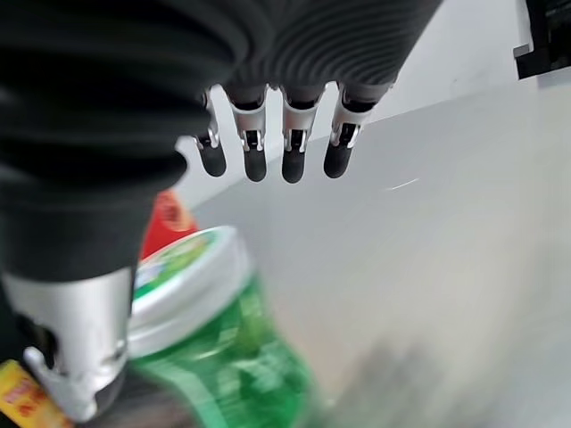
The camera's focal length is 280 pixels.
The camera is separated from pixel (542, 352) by 6.9 inches.
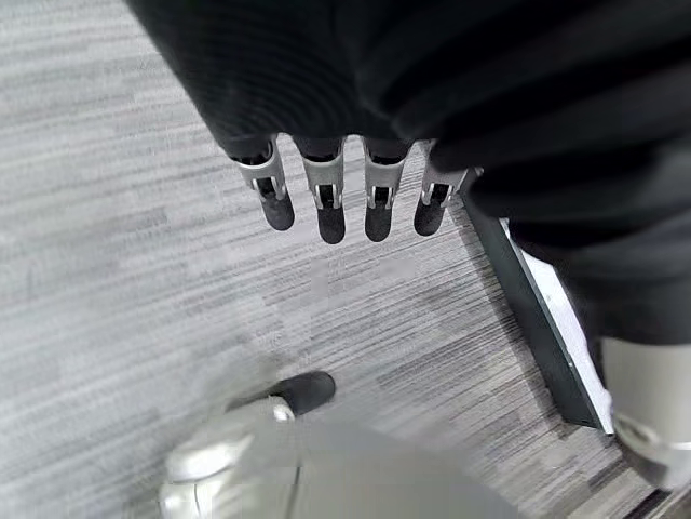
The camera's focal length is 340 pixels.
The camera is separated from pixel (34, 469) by 17.3 inches.
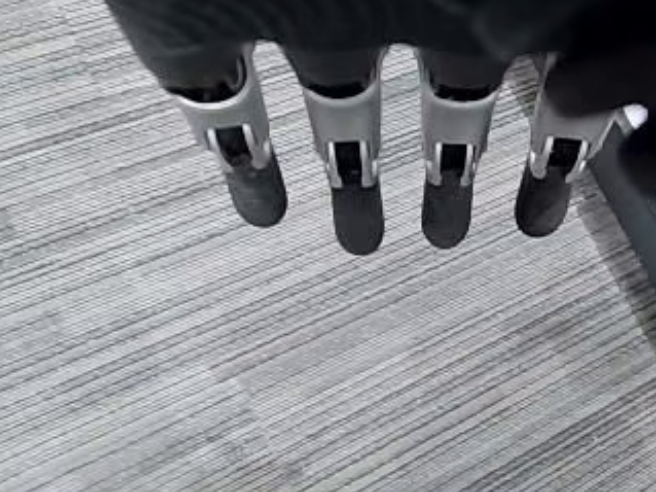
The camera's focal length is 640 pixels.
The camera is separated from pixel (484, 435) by 21.9 inches.
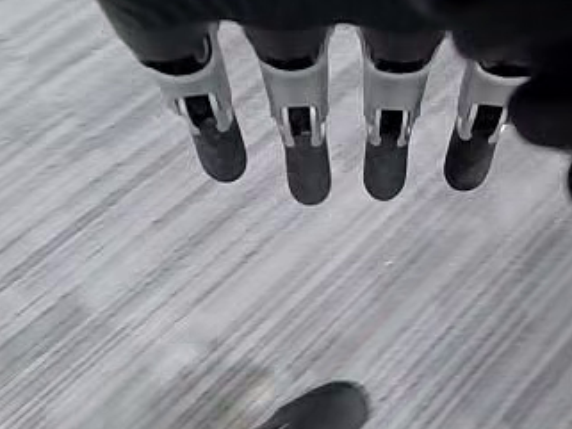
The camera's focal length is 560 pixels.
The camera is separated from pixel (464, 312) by 21.8 inches.
